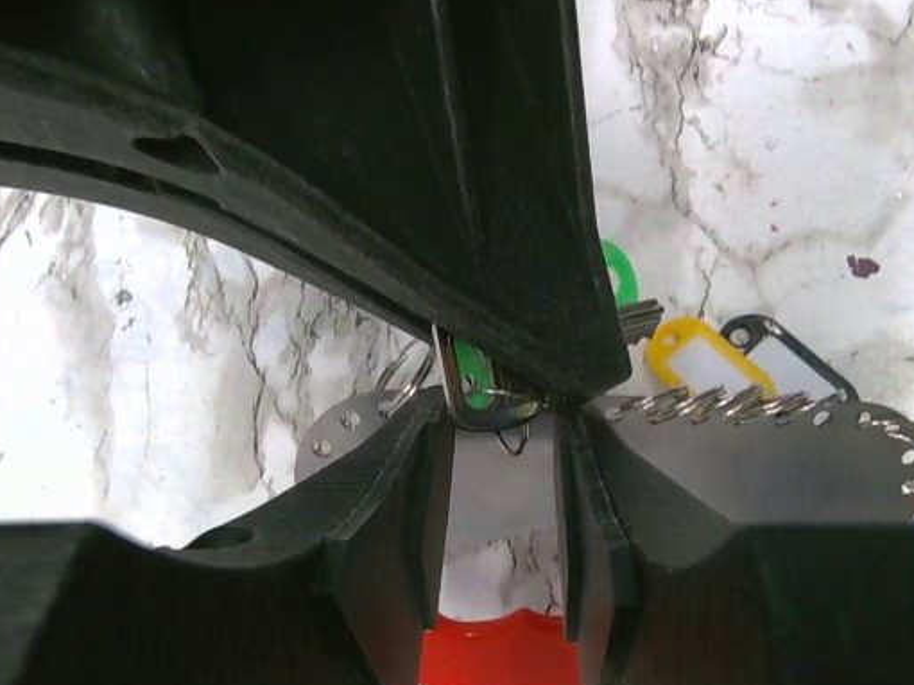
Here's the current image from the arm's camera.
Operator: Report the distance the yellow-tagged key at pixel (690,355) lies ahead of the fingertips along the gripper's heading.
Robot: 5.3 centimeters.
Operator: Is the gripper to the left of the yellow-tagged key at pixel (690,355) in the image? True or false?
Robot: True.
